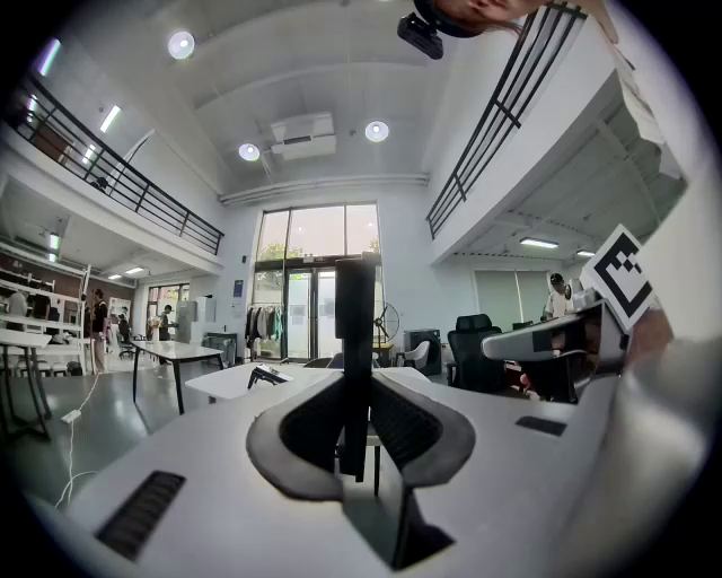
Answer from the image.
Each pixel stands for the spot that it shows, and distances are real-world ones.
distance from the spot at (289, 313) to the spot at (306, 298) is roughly 0.59m
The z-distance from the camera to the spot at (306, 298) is 4.27m.
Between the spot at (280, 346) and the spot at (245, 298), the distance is 1.52m.
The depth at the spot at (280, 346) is 4.00m.
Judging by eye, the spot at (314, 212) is 4.80m from the camera.
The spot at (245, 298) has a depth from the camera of 3.93m.
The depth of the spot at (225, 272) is 4.09m.
